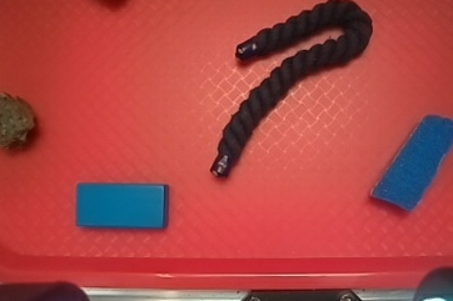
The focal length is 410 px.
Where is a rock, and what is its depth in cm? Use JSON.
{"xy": [10, 120], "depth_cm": 28.8}
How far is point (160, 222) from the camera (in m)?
0.29
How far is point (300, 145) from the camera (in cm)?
30.3
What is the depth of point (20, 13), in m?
0.33
